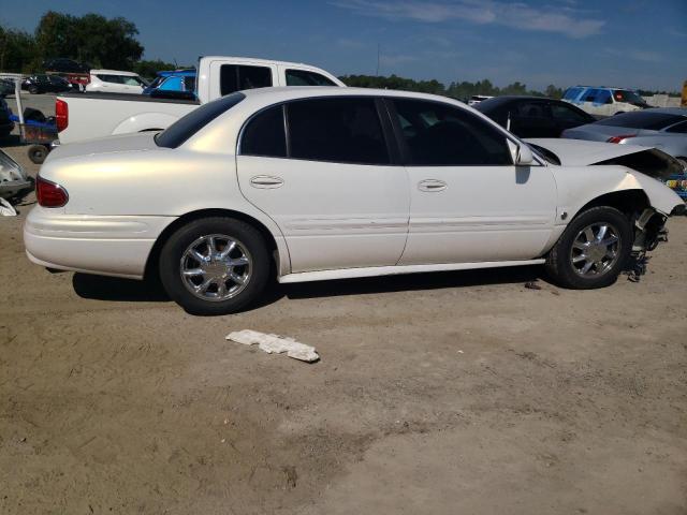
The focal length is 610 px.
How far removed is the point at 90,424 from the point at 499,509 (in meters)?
2.02

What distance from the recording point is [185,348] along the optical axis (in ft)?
13.1

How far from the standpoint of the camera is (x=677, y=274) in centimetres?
618

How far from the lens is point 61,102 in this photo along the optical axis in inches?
295

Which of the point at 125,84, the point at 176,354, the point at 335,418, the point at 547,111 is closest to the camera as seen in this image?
the point at 335,418

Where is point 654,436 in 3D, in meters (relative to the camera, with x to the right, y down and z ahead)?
(1.65, 0.95, 3.26)

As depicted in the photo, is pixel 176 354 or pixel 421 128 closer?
pixel 176 354

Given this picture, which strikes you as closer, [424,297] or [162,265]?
[162,265]

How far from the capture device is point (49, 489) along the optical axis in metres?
2.61

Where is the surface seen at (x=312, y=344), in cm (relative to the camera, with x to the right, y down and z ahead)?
(-21, 59, 414)

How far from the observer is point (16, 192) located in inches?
300

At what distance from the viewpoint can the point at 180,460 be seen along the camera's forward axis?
9.34 feet

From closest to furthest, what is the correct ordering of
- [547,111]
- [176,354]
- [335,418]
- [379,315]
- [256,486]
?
[256,486] < [335,418] < [176,354] < [379,315] < [547,111]

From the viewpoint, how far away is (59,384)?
3467mm

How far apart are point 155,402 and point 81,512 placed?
2.83 feet

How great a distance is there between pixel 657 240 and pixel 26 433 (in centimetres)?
541

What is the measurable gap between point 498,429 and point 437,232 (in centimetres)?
186

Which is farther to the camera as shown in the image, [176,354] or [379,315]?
[379,315]

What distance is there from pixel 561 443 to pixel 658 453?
0.48 m

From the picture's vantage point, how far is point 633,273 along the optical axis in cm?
601

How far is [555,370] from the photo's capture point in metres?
3.93

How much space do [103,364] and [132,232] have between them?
905mm

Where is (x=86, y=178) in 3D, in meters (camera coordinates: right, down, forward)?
(-1.68, -0.52, 4.02)
